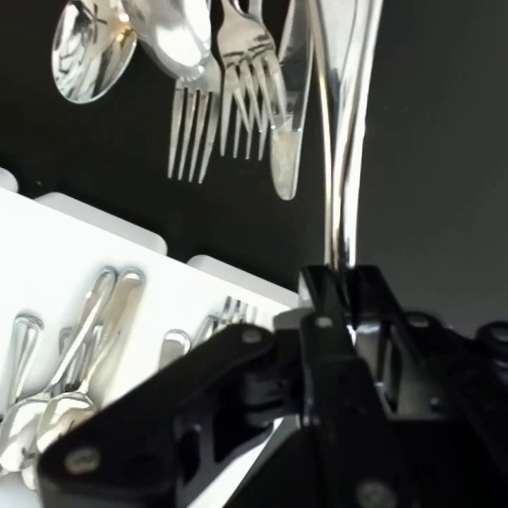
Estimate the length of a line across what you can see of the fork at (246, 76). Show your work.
Actual size ≈ 3.0 cm
Edge pixels: (224, 77), (282, 76)
Apparent size = √((282 - 224)² + (77 - 76)²) = 58 px
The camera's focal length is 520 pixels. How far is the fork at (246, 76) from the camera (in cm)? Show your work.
Depth = focal length · actual size / apparent size = 520 · 3.0 / 58 = 26.9 cm
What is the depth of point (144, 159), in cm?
29.5
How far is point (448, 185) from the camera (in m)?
0.29
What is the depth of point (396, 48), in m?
0.26
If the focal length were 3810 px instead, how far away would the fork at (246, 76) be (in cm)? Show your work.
Depth = focal length · actual size / apparent size = 3810 · 3.0 / 58 = 197.1 cm
